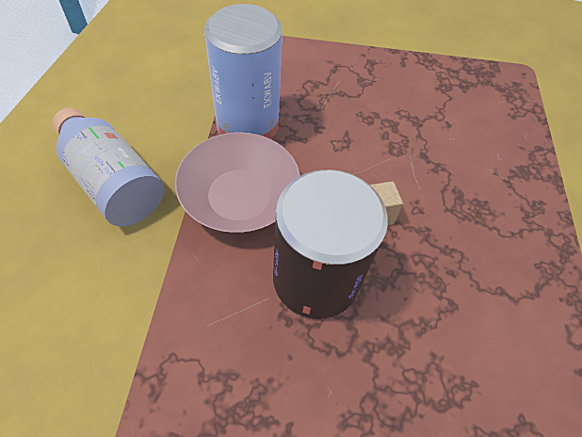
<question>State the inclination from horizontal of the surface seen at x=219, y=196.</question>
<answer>0 deg.</answer>
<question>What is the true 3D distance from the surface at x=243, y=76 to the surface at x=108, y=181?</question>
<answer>14.3 centimeters.</answer>
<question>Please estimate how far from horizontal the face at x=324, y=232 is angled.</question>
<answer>0 deg.</answer>
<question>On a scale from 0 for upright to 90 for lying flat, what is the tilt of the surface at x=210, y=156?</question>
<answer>47 deg.</answer>
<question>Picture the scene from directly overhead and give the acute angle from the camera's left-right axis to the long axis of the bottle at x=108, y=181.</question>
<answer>48 deg.</answer>
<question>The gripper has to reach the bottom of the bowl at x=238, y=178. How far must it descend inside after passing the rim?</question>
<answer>2.4 centimeters.</answer>
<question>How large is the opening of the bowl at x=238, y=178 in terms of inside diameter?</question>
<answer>11.0 centimeters.</answer>
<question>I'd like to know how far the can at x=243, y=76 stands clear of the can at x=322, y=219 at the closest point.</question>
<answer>12.0 centimeters.</answer>
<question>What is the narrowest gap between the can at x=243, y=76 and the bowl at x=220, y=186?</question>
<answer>0.6 centimeters.</answer>
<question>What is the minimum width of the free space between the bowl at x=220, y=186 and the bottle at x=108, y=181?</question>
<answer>1.2 centimeters.</answer>
